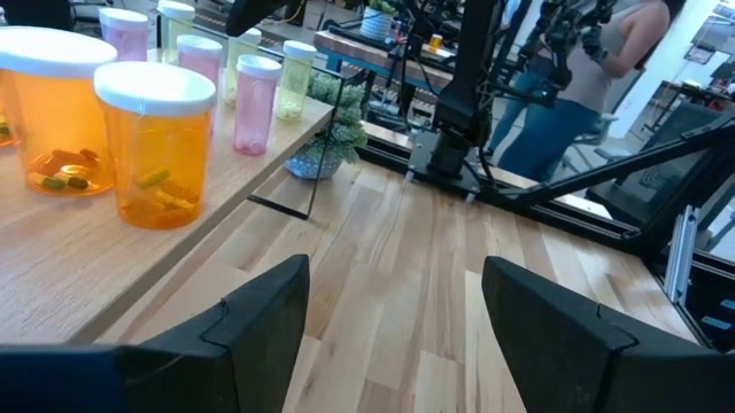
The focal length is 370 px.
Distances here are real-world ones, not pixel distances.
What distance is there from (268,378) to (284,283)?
0.064ft

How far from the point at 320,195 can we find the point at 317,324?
8.66 inches

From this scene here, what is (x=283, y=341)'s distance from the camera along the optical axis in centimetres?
8.2

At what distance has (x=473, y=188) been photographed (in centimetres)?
62.5

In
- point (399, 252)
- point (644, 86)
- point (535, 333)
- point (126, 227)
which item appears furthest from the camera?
point (644, 86)

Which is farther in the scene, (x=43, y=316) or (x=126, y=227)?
(x=126, y=227)

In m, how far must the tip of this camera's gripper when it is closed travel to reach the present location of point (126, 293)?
0.12

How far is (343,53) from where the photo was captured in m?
1.54

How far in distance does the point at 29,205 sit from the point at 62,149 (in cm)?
3.0

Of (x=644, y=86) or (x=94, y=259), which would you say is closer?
(x=94, y=259)

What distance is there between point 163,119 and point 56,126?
0.06 m

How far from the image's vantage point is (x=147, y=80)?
152mm

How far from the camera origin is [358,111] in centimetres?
50.9

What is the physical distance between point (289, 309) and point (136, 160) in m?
0.12

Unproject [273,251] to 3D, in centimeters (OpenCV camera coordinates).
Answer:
(-10.4, 4.5, 40.3)

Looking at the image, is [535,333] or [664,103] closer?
[535,333]

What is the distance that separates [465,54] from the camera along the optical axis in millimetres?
530

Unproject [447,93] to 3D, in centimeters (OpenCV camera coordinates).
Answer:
(12.1, -18.2, 58.0)

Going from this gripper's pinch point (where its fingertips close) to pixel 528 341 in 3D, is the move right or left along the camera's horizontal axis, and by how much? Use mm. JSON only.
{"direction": "right", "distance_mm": 25}

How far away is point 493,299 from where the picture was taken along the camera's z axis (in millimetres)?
99

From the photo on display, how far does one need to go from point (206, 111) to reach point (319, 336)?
233mm

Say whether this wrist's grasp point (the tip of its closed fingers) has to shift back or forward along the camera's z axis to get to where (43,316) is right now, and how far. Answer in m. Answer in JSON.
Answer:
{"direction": "forward", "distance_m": 0.020}

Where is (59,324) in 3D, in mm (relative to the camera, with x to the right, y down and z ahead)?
(-109, 40, 129)

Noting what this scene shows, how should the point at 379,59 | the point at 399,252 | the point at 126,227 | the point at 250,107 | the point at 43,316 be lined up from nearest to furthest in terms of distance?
the point at 43,316 → the point at 126,227 → the point at 250,107 → the point at 399,252 → the point at 379,59

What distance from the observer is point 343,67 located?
1.68 m

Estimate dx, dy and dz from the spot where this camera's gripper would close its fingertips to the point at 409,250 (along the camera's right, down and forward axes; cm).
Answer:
(4.0, 3.3, 36.3)

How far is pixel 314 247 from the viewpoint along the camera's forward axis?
1.407ft
